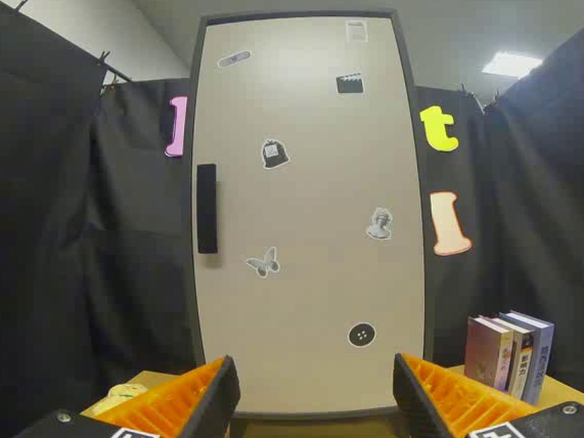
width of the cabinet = 33.6 centimetres
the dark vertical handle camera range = 45.8 centimetres
